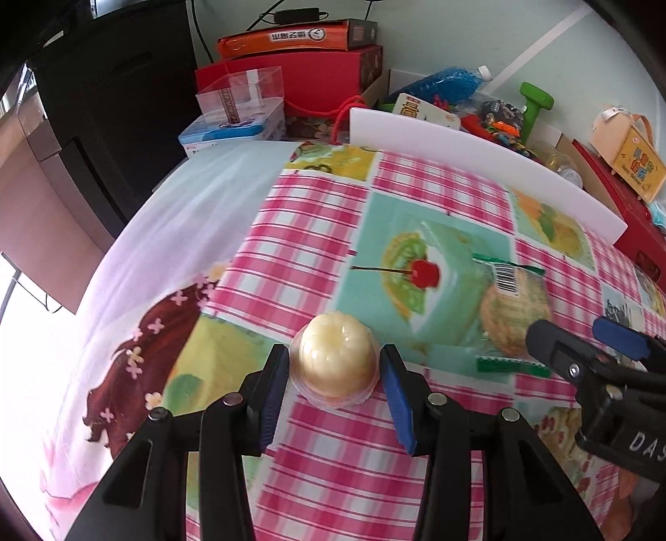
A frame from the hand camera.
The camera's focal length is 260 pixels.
<question>which one closer to camera, the spot at pixel (470, 103) or the spot at pixel (218, 297)? Reply in plain English.</question>
<answer>When the spot at pixel (470, 103) and the spot at pixel (218, 297) are compared by distance to the camera, the closer is the spot at pixel (218, 297).</answer>
<question>What's the distance to the spot at pixel (319, 147) from the camera position? [centimetres] A rough figure will do. Reply in plain English.</question>
<answer>The range from the camera to the spot at pixel (319, 147) is 21 centimetres.</answer>
<question>How far off is the spot at pixel (378, 482) from whoever took this picture? [centimetres] A rough figure will do. Reply in plain English.</question>
<answer>The image puts the spot at pixel (378, 482) at a depth of 10 centimetres.</answer>
<question>Camera distance of the spot at pixel (510, 229)? [centimetres] A rough figure will do. Reply in plain English.</question>
<answer>As far as I can tell, the spot at pixel (510, 229) is 17 centimetres from the camera.</answer>
<question>Seen from the camera, which is farther off, the spot at pixel (360, 401) or the spot at pixel (118, 223)? Reply in plain English.</question>
<answer>Checking the spot at pixel (360, 401) against the spot at pixel (118, 223), the farther from the camera turns out to be the spot at pixel (118, 223).</answer>
<question>How much is the distance from the spot at pixel (319, 147) to the spot at pixel (470, 103)? [centimetres] A rough figure will do. Reply in plain English.</question>
<answer>The 3D distance between the spot at pixel (319, 147) and the spot at pixel (470, 103) comes to 37 centimetres.</answer>
